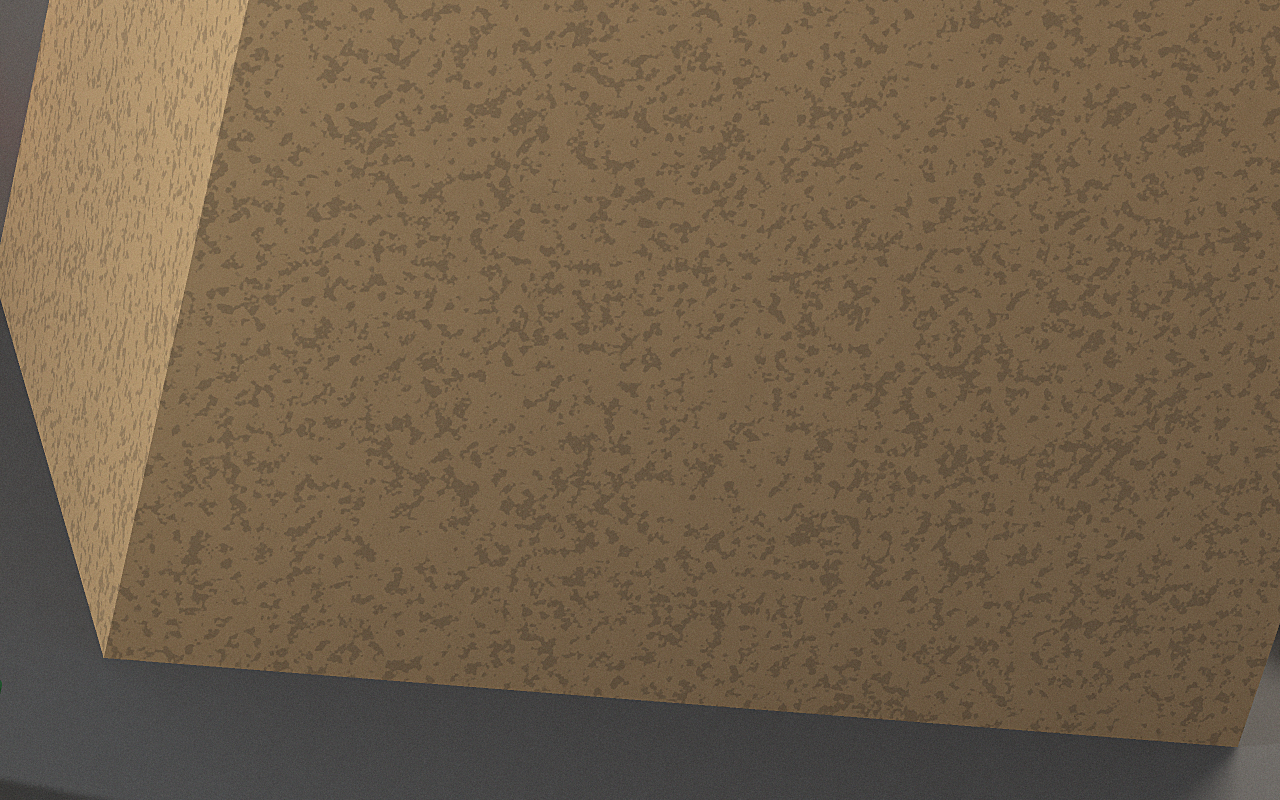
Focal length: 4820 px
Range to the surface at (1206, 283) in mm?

Roughly 1174 mm.

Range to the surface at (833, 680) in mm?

Roughly 1204 mm.

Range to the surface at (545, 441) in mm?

Roughly 1150 mm.

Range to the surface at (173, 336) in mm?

Roughly 1112 mm.

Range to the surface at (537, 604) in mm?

Roughly 1171 mm.

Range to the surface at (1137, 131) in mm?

Roughly 1149 mm.

